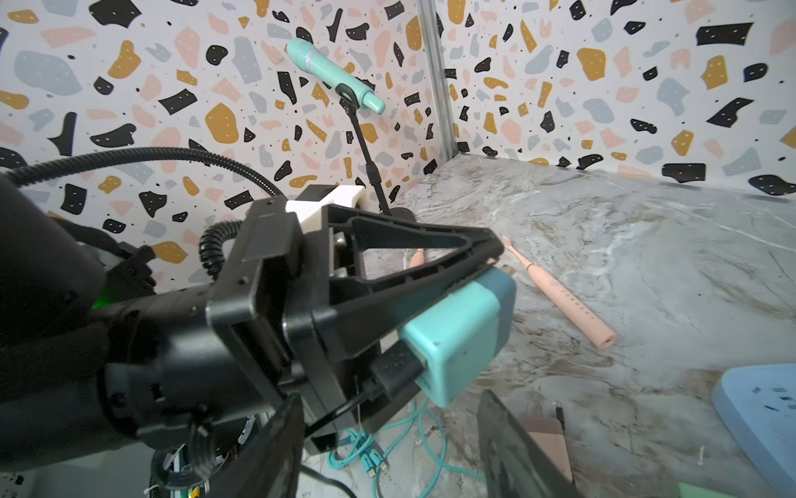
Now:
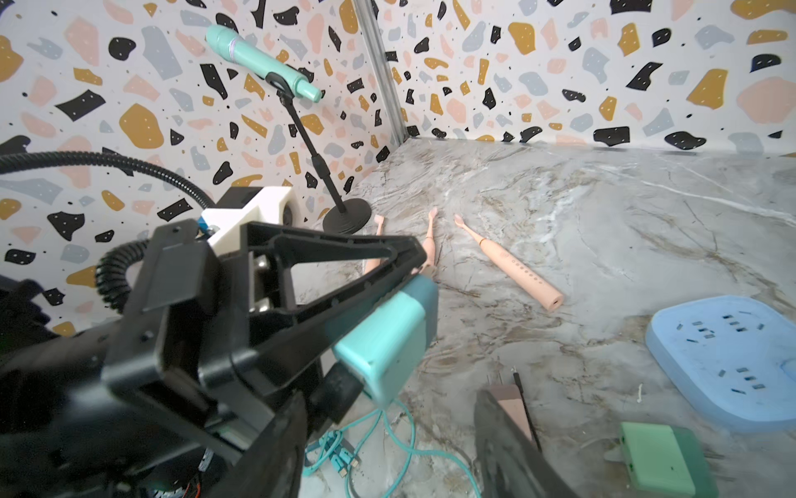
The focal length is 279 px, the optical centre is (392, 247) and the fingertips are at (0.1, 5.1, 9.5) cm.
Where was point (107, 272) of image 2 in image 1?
[209, 241]
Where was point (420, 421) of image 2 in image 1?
[452, 438]
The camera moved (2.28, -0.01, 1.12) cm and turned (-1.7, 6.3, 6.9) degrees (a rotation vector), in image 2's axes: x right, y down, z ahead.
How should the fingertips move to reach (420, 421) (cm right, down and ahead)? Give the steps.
Match in image 1: (452, 438)
Lens distortion: small, but non-square pixels can throw off triangulation
Depth by eye ≈ 30.3 cm
Right of the camera ≈ 3.1 cm
Down from the camera ≈ 17.6 cm
Offset = (right, down, depth) - fingertips = (3.1, 17.6, 30.3) - (0.1, 5.1, 9.5) = (3.0, 12.5, 20.8) cm
Between the fingers? no
